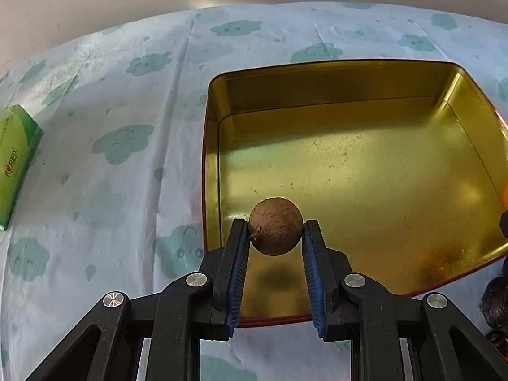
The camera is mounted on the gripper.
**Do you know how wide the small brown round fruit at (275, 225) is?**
2.3 cm

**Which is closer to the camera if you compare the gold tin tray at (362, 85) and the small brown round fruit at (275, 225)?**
the small brown round fruit

